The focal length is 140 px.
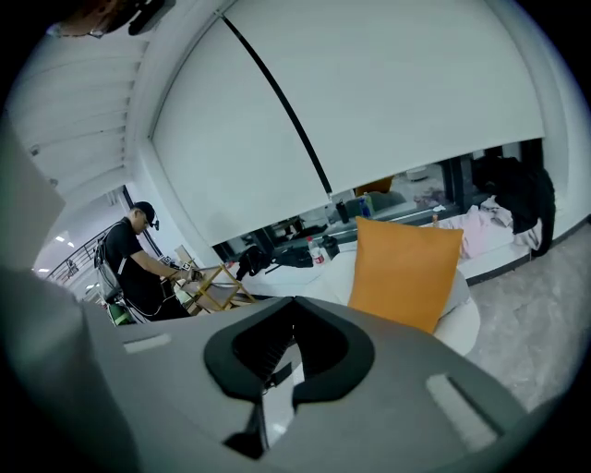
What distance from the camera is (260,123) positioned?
697 millimetres

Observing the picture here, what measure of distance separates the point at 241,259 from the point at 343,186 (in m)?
1.216

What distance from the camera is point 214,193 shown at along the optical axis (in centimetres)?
115.1

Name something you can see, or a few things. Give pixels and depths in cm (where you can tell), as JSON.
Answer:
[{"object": "cushion", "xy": [406, 269], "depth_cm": 36.7}, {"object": "wooden rack", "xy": [213, 286], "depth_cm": 130.2}, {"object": "person", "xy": [138, 262]}]

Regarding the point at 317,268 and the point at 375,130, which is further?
the point at 317,268

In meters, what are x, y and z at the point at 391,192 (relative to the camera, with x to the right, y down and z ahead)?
(0.967, -0.414, 1.204)

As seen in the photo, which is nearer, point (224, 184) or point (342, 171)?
point (342, 171)

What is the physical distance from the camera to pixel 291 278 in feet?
3.434

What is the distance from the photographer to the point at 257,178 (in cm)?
91.0

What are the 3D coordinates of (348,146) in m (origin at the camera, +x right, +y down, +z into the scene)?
(0.270, -0.441, 0.613)

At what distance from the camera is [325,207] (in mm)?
1303

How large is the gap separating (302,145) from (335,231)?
0.730 metres

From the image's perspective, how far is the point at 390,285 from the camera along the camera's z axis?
395 millimetres

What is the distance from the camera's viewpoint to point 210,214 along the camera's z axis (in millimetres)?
1343

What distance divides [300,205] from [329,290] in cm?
53.8

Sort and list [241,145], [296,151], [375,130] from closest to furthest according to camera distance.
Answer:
[375,130], [296,151], [241,145]

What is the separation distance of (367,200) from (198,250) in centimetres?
202.5

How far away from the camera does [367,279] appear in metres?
0.437
